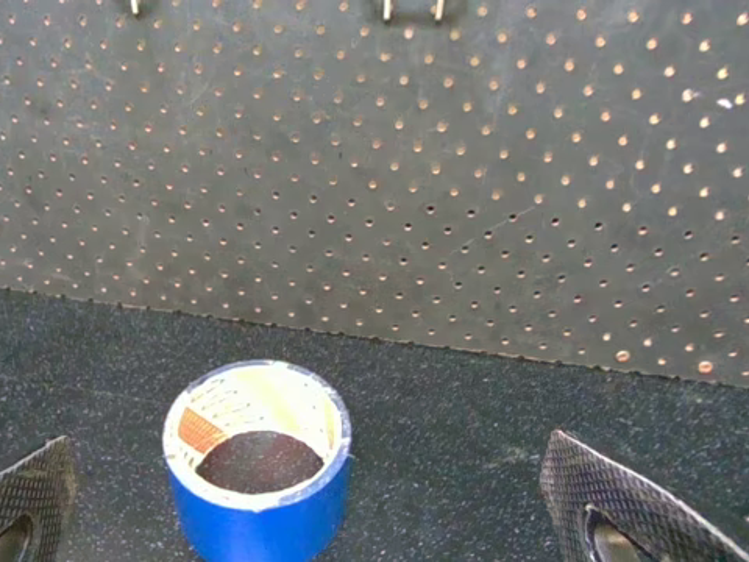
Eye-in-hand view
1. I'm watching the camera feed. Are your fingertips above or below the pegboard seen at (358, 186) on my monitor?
Below
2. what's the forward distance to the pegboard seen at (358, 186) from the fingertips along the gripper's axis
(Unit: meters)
Approx. 0.247 m
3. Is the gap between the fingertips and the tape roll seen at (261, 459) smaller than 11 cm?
Nope
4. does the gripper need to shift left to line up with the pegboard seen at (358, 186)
Nope
